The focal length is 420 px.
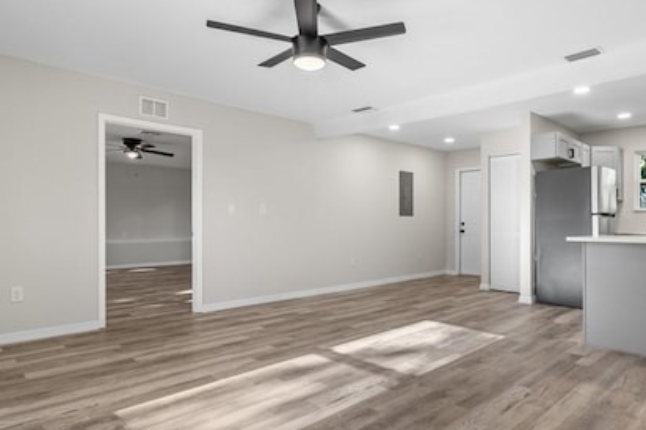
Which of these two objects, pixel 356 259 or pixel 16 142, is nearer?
pixel 16 142

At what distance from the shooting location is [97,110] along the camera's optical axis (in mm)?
4871

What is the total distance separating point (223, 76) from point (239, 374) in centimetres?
315

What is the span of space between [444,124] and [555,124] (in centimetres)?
161

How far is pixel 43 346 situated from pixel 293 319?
2.38 meters

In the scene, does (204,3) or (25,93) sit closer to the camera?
(204,3)

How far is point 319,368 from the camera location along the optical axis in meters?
3.24

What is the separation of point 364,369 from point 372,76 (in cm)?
307

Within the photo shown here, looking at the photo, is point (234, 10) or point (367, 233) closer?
point (234, 10)

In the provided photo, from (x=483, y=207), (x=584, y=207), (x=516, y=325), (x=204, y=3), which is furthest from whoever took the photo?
(x=483, y=207)

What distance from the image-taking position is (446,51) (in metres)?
3.90

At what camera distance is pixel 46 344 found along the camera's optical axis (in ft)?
13.7

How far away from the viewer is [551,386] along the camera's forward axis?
2.67m

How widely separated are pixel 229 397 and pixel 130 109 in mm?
3679

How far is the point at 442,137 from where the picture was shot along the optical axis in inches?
293

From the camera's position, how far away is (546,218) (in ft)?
18.1

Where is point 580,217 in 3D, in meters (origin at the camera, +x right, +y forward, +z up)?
(3.36, 5.18, -0.03)

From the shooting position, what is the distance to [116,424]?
7.99ft

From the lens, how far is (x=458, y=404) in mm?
2472

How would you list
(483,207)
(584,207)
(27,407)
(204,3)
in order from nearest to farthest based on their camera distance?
(27,407)
(204,3)
(584,207)
(483,207)

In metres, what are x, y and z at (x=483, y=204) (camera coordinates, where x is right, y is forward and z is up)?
(2.69, 6.78, 0.16)

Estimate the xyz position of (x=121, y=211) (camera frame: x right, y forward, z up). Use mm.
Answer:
(-4882, 11024, 75)

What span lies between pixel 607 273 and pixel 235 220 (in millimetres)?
4428
